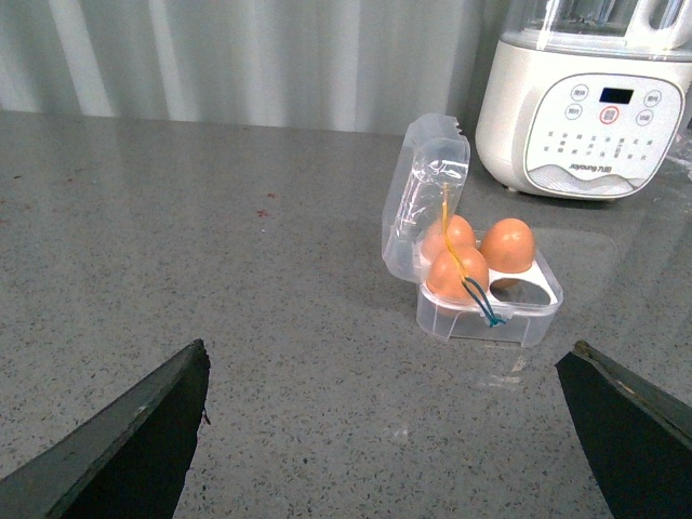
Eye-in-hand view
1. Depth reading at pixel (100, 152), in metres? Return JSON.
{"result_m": 0.595}
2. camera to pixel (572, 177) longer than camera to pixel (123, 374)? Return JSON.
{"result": true}
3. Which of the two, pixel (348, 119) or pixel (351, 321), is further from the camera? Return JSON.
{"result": "pixel (348, 119)"}
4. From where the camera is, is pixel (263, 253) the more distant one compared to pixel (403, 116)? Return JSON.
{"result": false}
